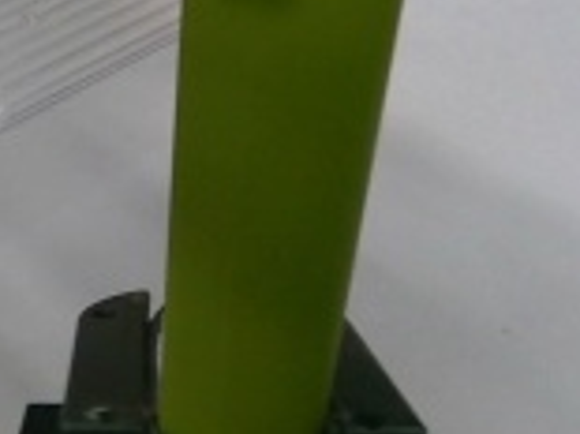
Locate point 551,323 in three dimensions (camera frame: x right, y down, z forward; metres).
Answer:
(0.063, 0.027, 0.217)

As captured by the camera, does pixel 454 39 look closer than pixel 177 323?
No

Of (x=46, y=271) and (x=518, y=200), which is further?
(x=518, y=200)

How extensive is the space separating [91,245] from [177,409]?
15.8cm

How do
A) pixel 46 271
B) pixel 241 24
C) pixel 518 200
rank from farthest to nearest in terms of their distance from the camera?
pixel 518 200, pixel 46 271, pixel 241 24

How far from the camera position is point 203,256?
0.07m

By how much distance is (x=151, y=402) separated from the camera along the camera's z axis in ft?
0.26

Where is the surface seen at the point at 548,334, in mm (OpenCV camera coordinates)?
(62, 30, 214)

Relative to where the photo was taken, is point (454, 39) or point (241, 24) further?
point (454, 39)

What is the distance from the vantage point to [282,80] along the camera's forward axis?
0.217 ft

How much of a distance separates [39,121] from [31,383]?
0.11m

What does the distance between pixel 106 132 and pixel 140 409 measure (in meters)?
0.20

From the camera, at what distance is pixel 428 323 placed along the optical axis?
0.702ft

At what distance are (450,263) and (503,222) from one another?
24mm

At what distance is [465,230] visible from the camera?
0.787 feet

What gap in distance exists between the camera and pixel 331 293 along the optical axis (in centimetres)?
7.3

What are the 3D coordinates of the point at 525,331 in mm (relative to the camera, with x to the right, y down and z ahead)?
(57, 29, 214)

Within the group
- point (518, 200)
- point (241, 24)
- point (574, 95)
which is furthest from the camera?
point (574, 95)

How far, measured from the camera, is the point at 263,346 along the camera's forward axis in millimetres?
73

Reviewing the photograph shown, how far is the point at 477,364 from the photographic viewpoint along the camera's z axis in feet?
0.68

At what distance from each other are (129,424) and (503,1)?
29.2 cm

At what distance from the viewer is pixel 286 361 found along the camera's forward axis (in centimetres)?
7.4
